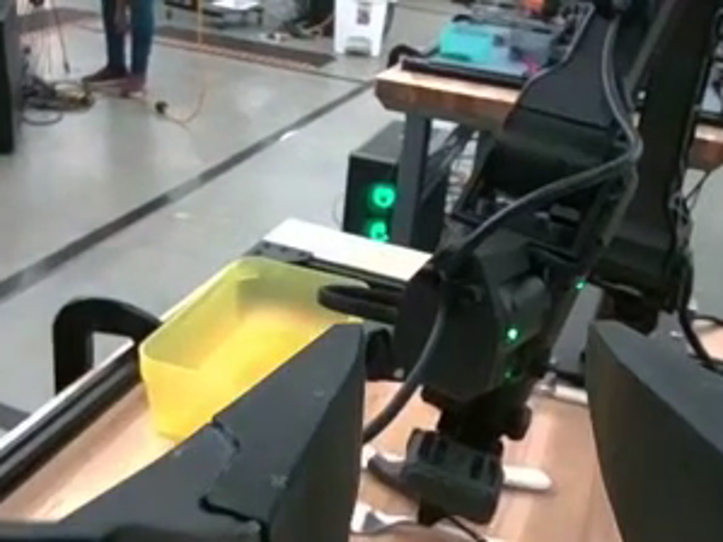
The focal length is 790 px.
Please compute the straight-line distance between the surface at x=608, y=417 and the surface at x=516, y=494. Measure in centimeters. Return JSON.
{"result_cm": 50.1}
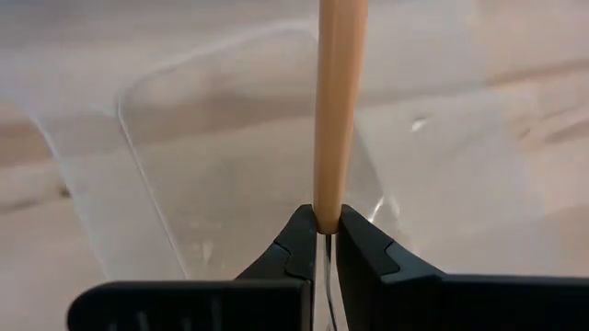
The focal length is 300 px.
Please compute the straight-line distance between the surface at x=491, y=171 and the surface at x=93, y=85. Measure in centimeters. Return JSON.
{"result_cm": 23.0}
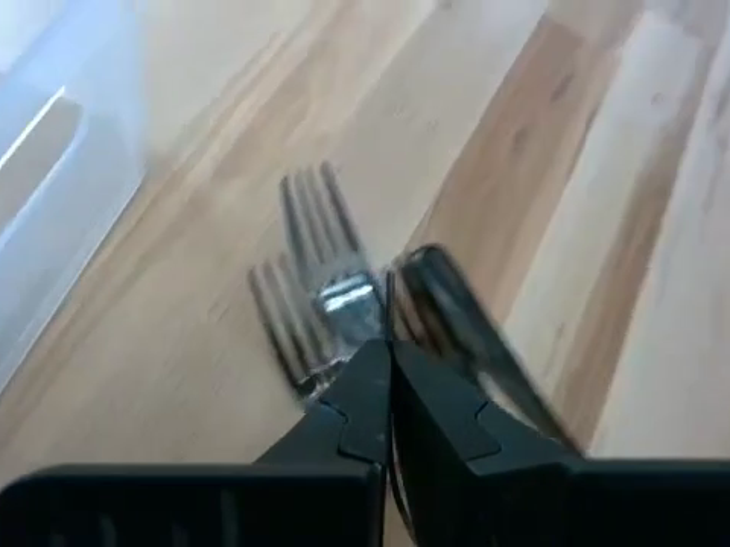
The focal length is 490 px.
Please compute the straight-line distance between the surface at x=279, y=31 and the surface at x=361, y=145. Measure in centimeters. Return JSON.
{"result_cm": 5.9}
